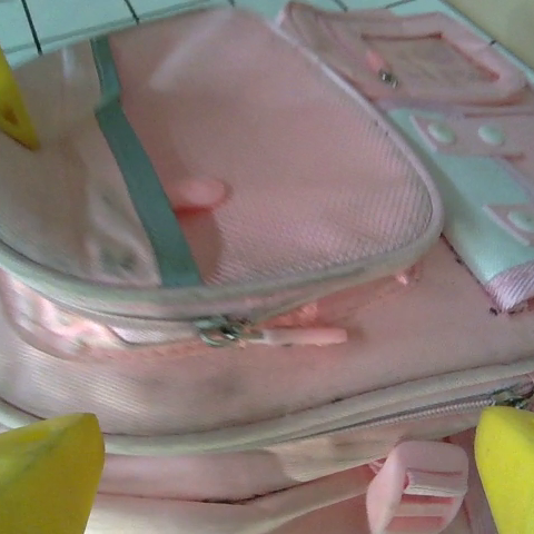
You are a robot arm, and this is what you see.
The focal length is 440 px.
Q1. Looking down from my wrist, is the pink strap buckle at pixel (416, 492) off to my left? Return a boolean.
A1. False

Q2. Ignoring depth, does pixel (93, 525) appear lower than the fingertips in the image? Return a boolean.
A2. True

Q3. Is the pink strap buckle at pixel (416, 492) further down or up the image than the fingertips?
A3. Down

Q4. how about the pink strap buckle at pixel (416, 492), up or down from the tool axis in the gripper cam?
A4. Down

